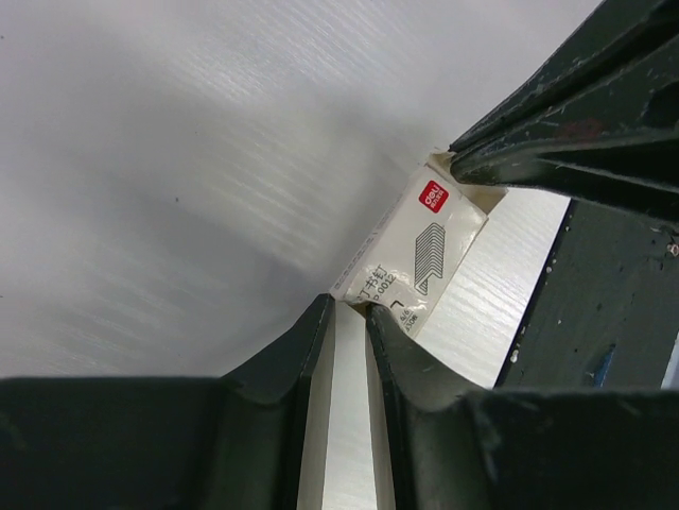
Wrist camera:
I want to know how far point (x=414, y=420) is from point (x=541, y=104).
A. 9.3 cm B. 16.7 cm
A. 9.3 cm
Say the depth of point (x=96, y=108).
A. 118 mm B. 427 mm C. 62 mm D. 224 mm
A. 118 mm
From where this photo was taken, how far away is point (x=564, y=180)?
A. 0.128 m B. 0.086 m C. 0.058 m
A. 0.128 m
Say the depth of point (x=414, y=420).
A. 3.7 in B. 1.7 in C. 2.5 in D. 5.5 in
B. 1.7 in
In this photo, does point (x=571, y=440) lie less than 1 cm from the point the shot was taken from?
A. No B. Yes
A. No
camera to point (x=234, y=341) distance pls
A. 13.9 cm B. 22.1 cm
A. 13.9 cm
